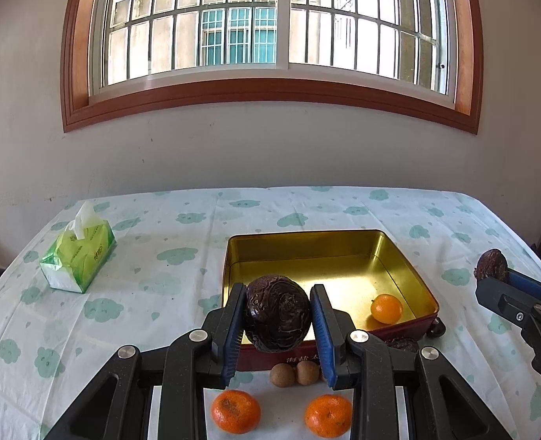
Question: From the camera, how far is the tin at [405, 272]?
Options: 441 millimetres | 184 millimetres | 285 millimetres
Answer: 285 millimetres

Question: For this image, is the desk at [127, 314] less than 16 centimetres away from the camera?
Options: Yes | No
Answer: No

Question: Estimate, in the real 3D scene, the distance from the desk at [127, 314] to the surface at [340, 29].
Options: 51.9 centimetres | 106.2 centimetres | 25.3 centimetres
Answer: 106.2 centimetres

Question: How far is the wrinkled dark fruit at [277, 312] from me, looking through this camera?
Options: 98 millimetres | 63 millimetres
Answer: 98 millimetres

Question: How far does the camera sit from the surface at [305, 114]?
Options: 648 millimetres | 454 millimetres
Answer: 648 millimetres

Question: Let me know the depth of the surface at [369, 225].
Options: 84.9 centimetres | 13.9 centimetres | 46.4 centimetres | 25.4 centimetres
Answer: 46.4 centimetres

